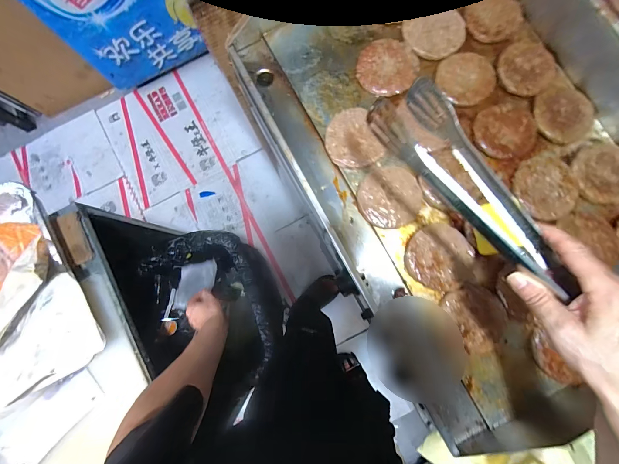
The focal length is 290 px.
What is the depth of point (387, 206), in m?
0.454
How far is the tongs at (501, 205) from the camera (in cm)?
28.8
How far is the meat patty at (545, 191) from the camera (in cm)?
45.2
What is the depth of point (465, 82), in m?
0.465
